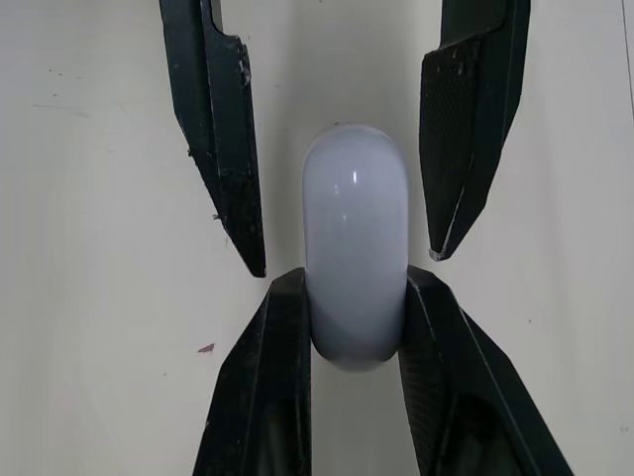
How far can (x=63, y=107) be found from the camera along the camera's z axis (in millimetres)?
165

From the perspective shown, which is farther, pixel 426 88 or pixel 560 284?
pixel 560 284

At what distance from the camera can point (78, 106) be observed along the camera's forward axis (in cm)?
16.6

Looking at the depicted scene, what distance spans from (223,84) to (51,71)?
0.141 meters

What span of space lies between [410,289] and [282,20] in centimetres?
16.4

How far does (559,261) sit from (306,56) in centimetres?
16.3

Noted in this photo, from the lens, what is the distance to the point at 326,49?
19.0 cm

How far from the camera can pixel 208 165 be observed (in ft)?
0.268

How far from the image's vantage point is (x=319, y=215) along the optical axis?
7.2 centimetres

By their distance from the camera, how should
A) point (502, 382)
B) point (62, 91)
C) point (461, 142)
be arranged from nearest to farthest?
point (502, 382), point (461, 142), point (62, 91)

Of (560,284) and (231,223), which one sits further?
(560,284)

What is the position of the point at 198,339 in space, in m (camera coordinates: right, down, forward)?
(-0.050, 0.041, 0.160)

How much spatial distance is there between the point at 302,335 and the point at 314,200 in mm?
25

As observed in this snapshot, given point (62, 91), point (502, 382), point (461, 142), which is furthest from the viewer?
point (62, 91)

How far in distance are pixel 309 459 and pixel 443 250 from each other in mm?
58

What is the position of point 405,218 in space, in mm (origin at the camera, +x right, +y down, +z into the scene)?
(17, -4, 76)

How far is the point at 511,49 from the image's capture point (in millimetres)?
79

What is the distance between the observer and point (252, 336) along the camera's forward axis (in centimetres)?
7.1

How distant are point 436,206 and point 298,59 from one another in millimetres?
125

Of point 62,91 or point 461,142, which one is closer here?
point 461,142

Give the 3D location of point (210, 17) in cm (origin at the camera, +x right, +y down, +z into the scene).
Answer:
(-2.0, -4.2, 7.2)

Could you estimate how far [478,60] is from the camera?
0.263ft

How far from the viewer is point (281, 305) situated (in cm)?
7.7
